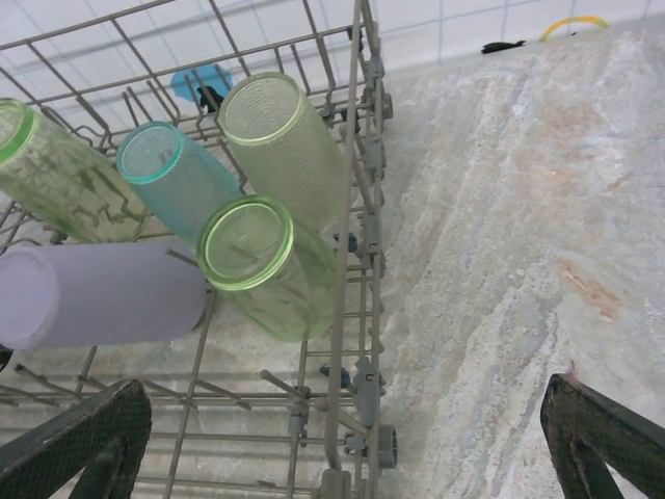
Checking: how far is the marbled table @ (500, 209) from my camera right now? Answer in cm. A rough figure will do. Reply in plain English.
Roughly 36 centimeters from the viewpoint.
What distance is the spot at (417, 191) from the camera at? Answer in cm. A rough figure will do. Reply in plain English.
Approximately 39 centimeters.
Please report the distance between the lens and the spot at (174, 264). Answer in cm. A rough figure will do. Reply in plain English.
About 32 centimeters.
